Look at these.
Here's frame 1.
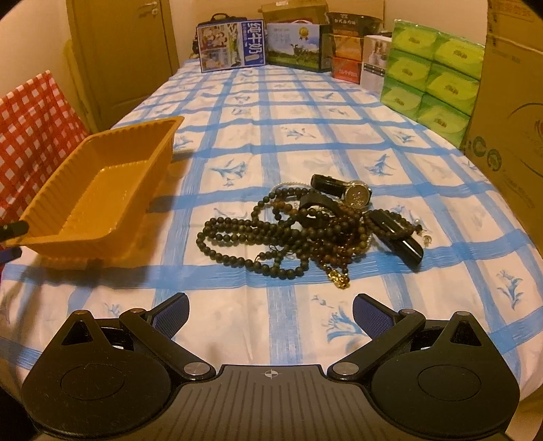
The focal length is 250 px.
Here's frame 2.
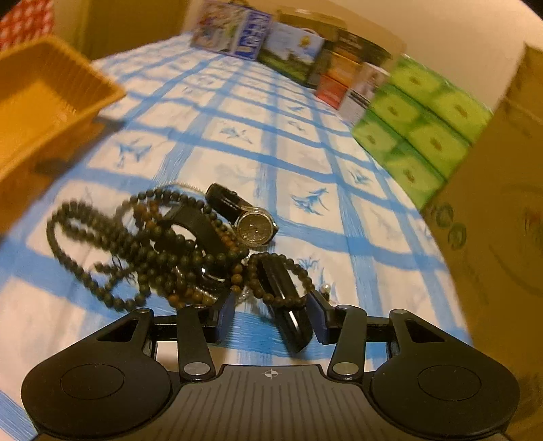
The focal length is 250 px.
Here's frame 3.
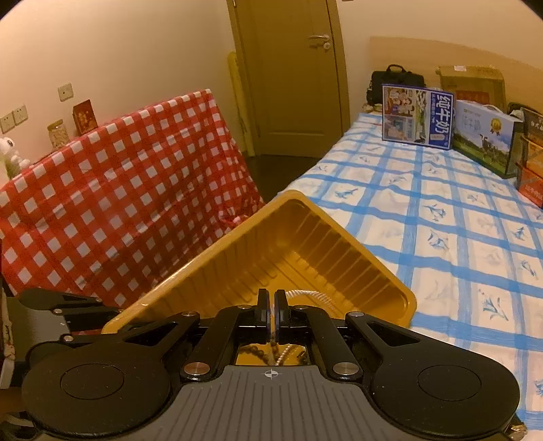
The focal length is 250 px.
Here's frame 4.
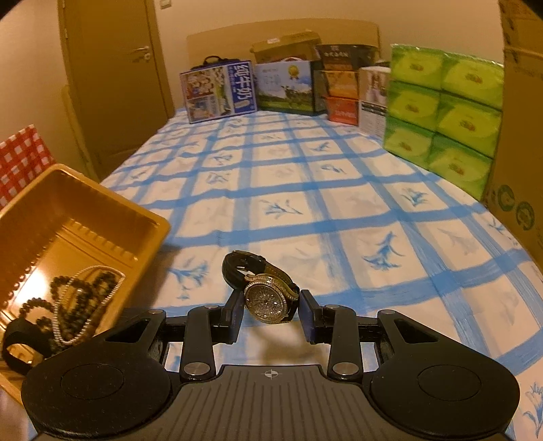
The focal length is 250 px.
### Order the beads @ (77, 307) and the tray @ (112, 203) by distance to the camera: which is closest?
The beads

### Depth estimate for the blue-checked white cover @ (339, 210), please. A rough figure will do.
344 millimeters

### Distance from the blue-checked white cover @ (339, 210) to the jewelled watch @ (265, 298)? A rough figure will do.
238 millimeters

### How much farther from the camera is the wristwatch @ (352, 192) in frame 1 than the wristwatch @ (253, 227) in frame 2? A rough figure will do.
65 millimeters

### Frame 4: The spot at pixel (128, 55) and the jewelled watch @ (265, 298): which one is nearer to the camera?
The jewelled watch @ (265, 298)

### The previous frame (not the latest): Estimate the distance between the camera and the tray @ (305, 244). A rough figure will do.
321 millimeters

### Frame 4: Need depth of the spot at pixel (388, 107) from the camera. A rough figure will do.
456 millimeters

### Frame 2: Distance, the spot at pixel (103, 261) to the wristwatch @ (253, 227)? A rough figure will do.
127 millimeters

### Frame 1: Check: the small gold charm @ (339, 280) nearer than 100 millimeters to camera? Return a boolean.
False

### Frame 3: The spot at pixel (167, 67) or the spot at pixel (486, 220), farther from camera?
The spot at pixel (167, 67)

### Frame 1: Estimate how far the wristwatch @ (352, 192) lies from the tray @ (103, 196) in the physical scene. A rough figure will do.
364 millimeters

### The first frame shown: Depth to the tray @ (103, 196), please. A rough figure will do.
334 millimeters

